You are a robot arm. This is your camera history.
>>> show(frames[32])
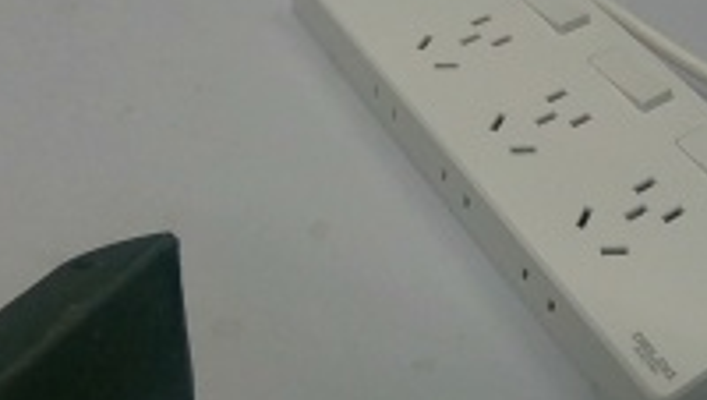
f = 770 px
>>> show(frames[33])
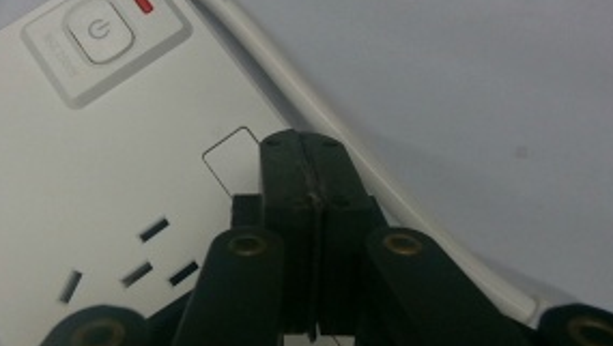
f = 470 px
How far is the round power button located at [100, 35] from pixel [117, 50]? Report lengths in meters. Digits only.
0.007
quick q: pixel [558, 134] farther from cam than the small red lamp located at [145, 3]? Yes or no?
yes
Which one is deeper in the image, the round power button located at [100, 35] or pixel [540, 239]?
pixel [540, 239]
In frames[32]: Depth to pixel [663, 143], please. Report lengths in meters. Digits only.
0.230
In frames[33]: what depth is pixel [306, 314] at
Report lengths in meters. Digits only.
0.081
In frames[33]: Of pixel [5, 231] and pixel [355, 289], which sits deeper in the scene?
pixel [5, 231]
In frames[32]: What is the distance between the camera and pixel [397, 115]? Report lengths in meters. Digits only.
0.260
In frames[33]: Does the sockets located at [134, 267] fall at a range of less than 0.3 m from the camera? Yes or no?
yes
